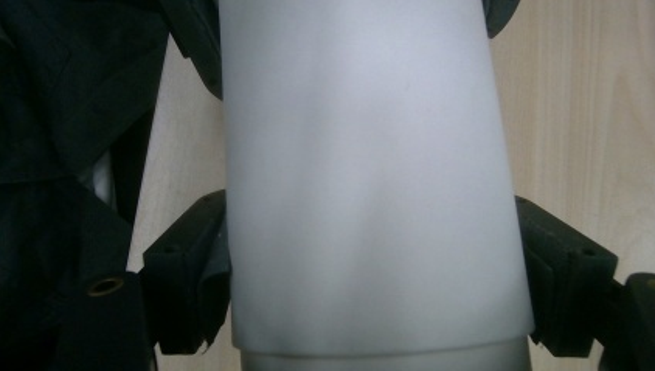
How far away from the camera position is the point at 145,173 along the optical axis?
151 mm

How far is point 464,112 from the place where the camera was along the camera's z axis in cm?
6.7

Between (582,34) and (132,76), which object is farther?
(132,76)

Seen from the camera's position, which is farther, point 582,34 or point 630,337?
point 582,34

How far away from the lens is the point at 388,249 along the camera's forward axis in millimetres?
60

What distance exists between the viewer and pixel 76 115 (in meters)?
0.220

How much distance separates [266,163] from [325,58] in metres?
0.023

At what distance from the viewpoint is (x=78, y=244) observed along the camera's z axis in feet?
0.683

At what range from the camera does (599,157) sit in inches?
7.18

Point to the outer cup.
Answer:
(371,176)

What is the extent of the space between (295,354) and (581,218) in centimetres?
18.3

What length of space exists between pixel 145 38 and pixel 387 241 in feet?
0.874

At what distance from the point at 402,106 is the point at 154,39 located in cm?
25.2

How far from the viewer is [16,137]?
20.4 centimetres

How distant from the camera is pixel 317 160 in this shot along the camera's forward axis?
0.208 feet

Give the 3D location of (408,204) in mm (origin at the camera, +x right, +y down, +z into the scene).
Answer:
(15, 3, 62)

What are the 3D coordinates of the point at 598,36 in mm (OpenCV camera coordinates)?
(153, -84, 189)

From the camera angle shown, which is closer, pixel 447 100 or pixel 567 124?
pixel 447 100
